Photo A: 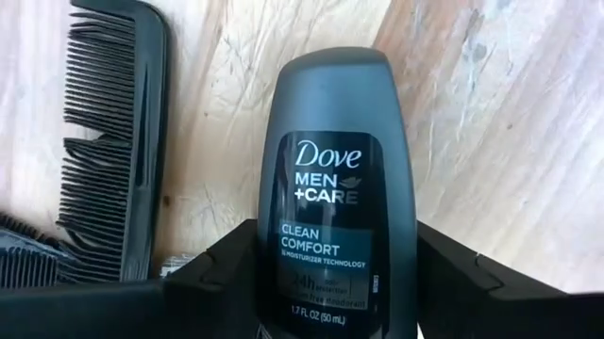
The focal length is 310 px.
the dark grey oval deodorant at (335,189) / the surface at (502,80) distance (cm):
6
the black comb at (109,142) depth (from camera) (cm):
9
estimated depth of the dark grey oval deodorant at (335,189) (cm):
8
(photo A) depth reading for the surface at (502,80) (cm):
9
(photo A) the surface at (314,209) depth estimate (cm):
8
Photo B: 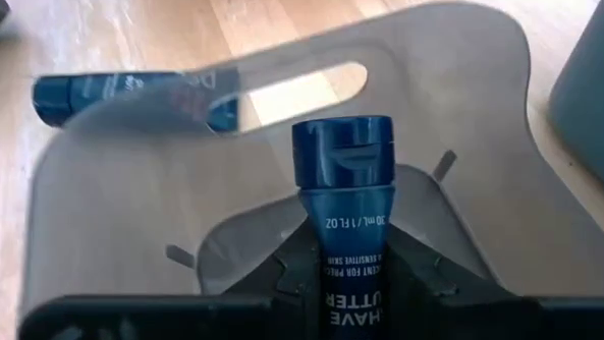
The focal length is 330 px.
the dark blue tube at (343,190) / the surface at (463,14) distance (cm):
20
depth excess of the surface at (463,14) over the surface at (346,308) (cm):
14
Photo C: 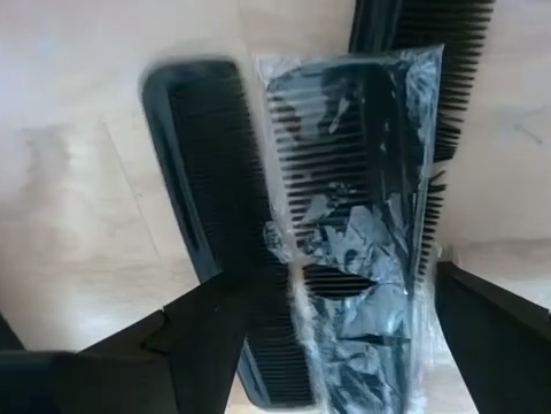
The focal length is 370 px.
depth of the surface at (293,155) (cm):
9
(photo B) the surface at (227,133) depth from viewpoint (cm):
18
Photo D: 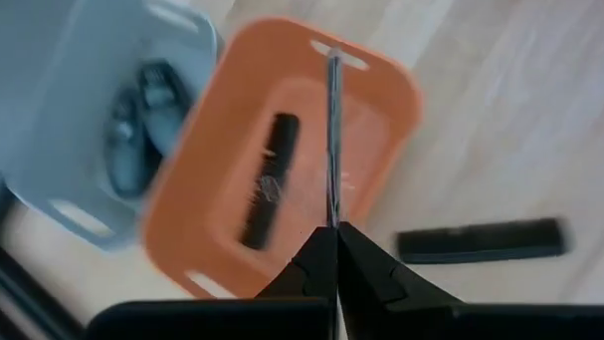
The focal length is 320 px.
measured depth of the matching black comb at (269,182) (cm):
30
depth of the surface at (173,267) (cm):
24
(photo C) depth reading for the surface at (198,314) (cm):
7
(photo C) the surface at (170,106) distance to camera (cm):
9
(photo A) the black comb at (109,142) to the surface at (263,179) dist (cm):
5
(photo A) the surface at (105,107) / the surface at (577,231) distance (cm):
16
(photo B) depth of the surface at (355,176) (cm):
8
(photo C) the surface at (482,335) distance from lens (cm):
8
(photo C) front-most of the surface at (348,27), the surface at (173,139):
surface at (348,27)
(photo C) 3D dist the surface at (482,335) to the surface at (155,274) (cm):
9
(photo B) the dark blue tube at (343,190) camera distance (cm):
8
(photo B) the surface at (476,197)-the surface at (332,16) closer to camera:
surface at (476,197)
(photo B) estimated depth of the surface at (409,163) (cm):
16
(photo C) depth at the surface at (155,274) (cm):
12
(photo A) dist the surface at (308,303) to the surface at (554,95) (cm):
9
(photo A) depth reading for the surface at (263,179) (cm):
9
